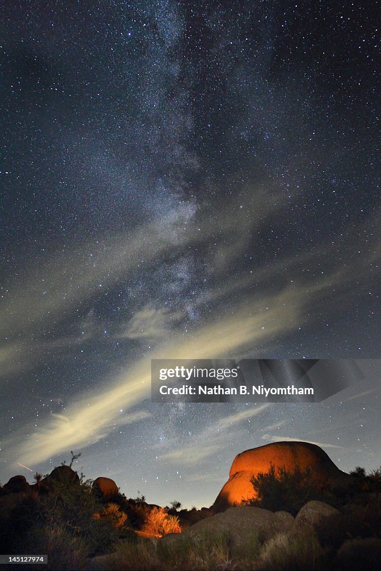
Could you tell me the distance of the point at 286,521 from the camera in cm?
1502

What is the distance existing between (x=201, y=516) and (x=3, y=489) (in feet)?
44.2

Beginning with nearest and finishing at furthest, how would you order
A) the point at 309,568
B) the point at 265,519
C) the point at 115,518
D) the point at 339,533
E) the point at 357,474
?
the point at 309,568 < the point at 339,533 < the point at 265,519 < the point at 115,518 < the point at 357,474

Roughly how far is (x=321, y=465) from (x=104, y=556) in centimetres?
1902

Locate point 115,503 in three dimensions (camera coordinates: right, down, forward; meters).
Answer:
(-4.49, 13.11, 27.55)

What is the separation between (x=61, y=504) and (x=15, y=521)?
165 centimetres

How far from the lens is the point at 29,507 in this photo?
16.3m

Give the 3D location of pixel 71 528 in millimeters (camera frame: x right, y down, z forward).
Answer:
(-4028, 8254, 15555)

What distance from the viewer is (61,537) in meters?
14.0

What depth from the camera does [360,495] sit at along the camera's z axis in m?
21.3

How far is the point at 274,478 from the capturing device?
24.0 m

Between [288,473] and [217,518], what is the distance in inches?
419

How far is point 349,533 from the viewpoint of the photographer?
12.3 m

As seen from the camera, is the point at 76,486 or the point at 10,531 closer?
the point at 10,531

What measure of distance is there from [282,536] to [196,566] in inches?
98.8

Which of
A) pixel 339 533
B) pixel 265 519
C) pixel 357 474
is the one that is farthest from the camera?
pixel 357 474

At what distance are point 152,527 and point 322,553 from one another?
664 inches

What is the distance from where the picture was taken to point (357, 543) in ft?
35.3

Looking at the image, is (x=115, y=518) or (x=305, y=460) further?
(x=305, y=460)

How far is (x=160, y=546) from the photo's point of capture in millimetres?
13602

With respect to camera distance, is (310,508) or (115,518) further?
(115,518)

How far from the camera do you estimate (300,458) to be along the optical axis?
29.3m

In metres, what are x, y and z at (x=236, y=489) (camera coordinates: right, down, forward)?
(3.05, 13.42, 30.20)
